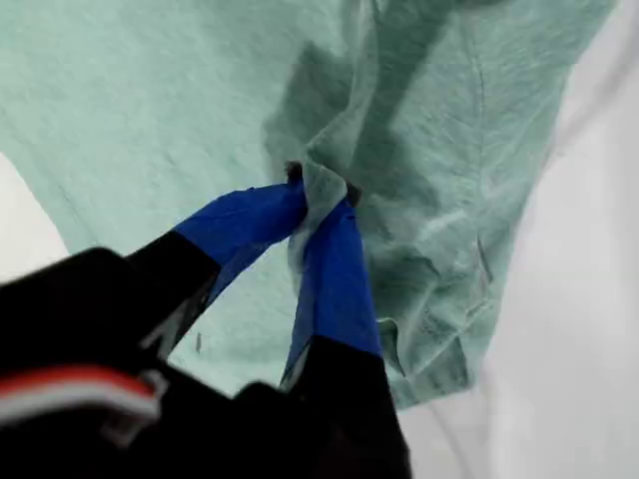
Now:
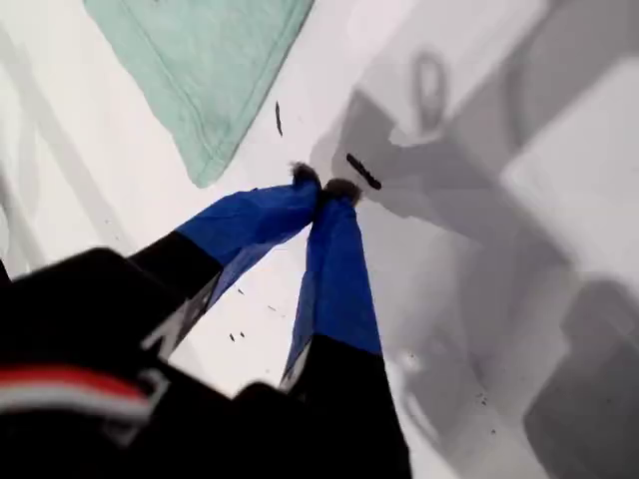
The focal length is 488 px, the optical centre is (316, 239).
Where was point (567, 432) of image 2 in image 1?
out of view
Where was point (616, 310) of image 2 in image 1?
out of view
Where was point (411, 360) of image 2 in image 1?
out of view
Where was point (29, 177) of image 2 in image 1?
out of view
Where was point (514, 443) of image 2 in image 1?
out of view
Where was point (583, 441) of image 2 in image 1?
out of view
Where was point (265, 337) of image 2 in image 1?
out of view
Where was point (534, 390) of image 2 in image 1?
out of view
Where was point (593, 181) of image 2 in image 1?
out of view
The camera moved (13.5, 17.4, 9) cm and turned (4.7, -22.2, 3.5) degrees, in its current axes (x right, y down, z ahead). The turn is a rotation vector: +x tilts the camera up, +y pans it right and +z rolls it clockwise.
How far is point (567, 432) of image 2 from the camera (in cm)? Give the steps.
In image 1: out of view, so can't triangulate
Depth by eye ≈ 14.8 cm
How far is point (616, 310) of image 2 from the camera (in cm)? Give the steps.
In image 1: out of view, so can't triangulate
Depth by eye ≈ 13.0 cm
